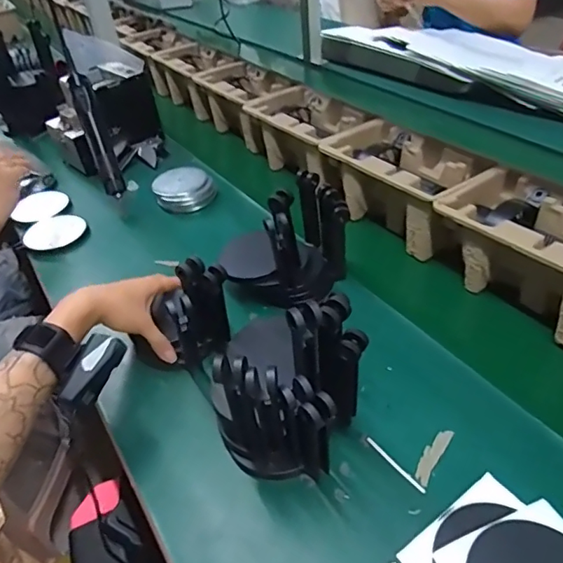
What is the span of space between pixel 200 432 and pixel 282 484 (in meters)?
0.10

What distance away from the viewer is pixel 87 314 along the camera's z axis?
482 mm

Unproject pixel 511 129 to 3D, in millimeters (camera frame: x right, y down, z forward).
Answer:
(513, -338, 1116)

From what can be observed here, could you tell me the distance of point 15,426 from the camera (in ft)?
1.31

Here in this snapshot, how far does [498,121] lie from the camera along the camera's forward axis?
1118 millimetres

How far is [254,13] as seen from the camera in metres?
2.13

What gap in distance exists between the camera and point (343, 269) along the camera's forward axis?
64.8cm

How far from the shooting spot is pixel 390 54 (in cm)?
123.9

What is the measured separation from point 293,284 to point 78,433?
88.1cm

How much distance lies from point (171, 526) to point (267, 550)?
8.8 cm

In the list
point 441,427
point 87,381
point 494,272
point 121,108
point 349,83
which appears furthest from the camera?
point 349,83

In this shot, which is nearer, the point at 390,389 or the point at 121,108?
the point at 390,389

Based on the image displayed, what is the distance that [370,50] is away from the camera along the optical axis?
4.220 feet

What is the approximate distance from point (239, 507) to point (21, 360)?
22.9 centimetres

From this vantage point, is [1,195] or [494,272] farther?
[1,195]

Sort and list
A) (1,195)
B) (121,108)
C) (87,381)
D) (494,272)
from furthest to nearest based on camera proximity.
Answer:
(121,108) > (1,195) > (494,272) > (87,381)

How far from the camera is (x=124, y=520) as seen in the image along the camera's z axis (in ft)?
2.19

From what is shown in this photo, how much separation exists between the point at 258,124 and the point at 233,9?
1465 mm

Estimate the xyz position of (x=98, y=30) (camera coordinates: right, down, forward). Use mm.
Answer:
(-389, -533, 1061)

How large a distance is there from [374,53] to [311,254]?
88.0 cm

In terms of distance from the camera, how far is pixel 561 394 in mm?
572

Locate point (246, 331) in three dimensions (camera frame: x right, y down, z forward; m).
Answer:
(-0.036, 0.051, 0.514)

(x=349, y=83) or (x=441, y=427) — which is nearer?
(x=441, y=427)
